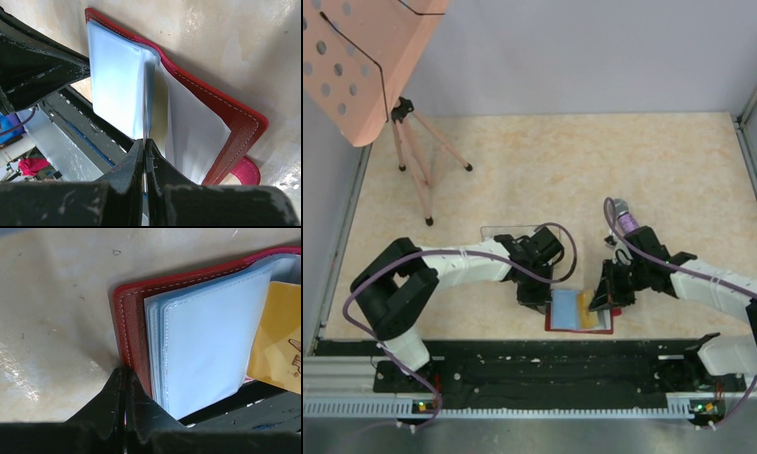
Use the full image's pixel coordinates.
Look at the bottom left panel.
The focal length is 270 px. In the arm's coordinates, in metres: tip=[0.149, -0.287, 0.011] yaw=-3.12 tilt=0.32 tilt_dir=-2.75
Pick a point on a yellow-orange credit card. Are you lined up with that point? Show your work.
Yellow-orange credit card: pixel (299, 349)
Spot straight below the gripper: (123, 375)
Error right in the picture ≈ 0.088 m
Error up in the picture ≈ 0.019 m
Picture right, in the arm's axes = (cos(yaw), sin(yaw)) = (cos(-3.12), sin(-3.12)) = (-1.000, -0.022)
Picture up, in the arm's axes = (-sin(yaw), cos(yaw)) = (0.022, -1.000)
Move = error right × picture right + error up × picture up = 0.088 × (-1.000, -0.022) + 0.019 × (0.022, -1.000) = (-0.088, -0.021) m
New position = tip + move = (0.149, -0.287) + (-0.088, -0.021) = (0.061, -0.308) m
Length of the move = √((-0.088)² + (-0.021)²) = 0.090 m
Lined up (within 0.02 m)? 0.090 ≥ 0.02, so no
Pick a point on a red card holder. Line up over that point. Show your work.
Red card holder: pixel (133, 312)
Spot straight below the gripper: (123, 375)
Error right in the picture ≈ 0.003 m
Error up in the picture ≈ 0.045 m
Picture right, in the arm's axes = (cos(yaw), sin(yaw)) = (cos(-3.12), sin(-3.12)) = (-1.000, -0.022)
Picture up, in the arm's axes = (-sin(yaw), cos(yaw)) = (0.022, -1.000)
Move = error right × picture right + error up × picture up = 0.003 × (-1.000, -0.022) + 0.045 × (0.022, -1.000) = (-0.002, -0.045) m
New position = tip + move = (0.149, -0.287) + (-0.002, -0.045) = (0.147, -0.332) m
Length of the move = √((-0.002)² + (-0.045)²) = 0.045 m
Already lined up (within 0.02 m)? 0.045 ≥ 0.02, so no
